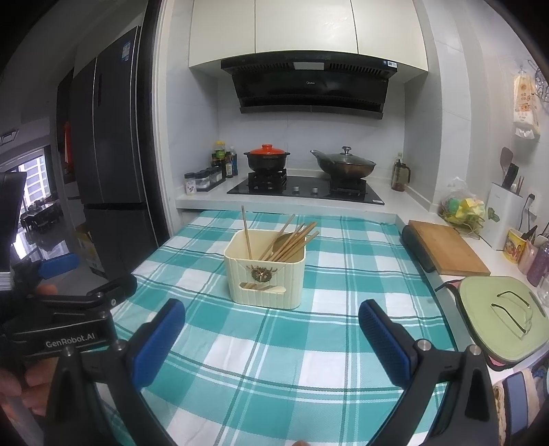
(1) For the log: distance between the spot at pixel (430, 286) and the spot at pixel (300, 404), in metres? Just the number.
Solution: 0.465
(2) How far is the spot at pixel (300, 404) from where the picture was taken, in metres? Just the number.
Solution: 0.248
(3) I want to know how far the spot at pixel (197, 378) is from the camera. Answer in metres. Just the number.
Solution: 0.286
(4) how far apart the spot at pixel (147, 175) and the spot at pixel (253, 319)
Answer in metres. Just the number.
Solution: 0.857
